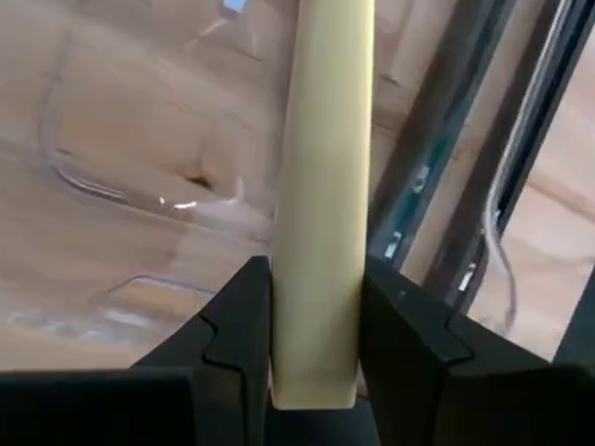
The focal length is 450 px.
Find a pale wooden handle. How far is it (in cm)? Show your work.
Location: (323, 190)
Endpoints: (281, 174), (366, 178)
Size in pixels = √((366 - 281)² + (178 - 174)²) = 85 px
Real size ≈ 1.8 cm
Depth = focal length × real size / size in pixels = 450 × 1.8 / 85 = 9.5 cm
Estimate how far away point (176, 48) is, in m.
0.202
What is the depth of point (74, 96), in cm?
19.2
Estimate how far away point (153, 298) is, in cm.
21.9
